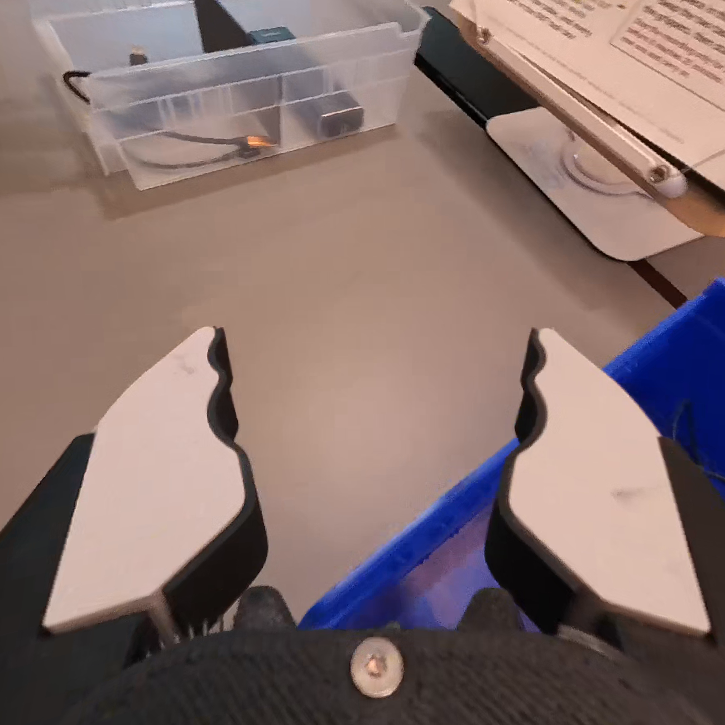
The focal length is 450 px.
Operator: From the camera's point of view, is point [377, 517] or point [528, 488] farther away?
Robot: Point [377, 517]
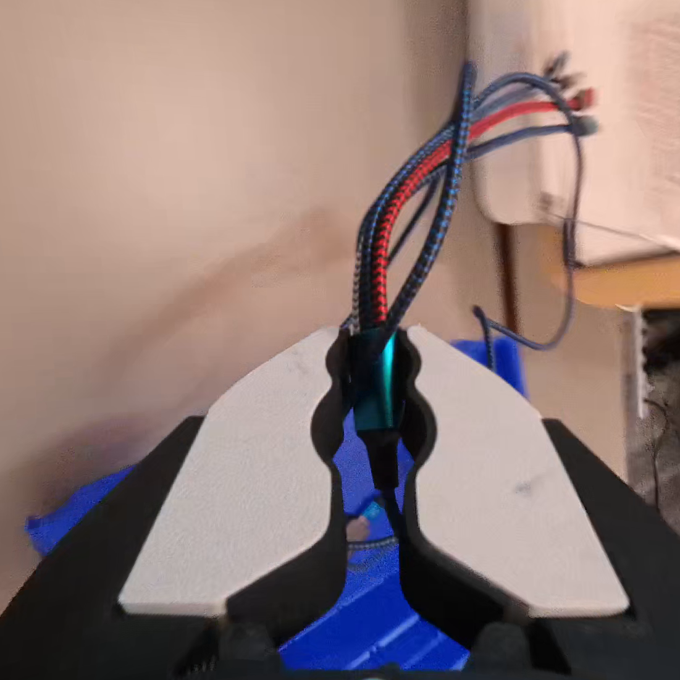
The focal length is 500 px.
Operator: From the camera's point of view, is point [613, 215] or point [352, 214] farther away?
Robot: Point [352, 214]
